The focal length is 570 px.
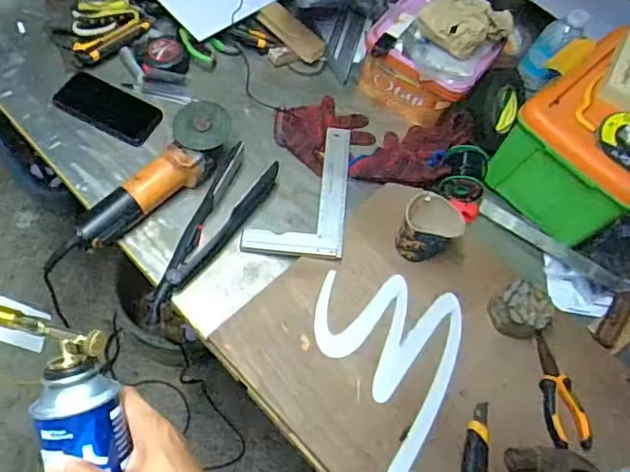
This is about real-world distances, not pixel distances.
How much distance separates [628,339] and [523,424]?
0.226 metres

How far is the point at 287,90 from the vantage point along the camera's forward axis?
3.158ft

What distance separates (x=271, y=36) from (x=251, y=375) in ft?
1.963

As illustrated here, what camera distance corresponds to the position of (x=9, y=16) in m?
0.958

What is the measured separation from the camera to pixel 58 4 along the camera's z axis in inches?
38.41

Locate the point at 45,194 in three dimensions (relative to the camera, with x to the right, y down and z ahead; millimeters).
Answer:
(-749, -115, 1516)

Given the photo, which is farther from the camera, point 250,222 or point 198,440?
point 198,440

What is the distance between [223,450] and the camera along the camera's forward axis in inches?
54.77

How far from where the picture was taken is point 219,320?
0.794 metres

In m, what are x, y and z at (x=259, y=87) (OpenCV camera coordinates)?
(-0.099, -0.259, 0.984)

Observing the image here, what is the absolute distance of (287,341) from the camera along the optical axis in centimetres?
77.7

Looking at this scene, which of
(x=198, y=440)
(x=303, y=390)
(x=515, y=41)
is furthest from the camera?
(x=198, y=440)

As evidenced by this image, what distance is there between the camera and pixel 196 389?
56.19 inches

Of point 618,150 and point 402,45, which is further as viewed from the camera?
point 402,45

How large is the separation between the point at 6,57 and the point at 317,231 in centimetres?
60.6

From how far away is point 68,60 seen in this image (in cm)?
92.7

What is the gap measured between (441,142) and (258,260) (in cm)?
36.1

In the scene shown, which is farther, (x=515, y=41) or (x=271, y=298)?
(x=515, y=41)

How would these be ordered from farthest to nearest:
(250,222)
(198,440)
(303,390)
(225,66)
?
(198,440)
(225,66)
(250,222)
(303,390)

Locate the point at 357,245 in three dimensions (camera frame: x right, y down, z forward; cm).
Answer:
(6.0, 1.4, 85.4)

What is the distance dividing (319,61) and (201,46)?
21.4cm

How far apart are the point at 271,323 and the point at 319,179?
0.253 m

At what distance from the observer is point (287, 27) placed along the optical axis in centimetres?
101.0
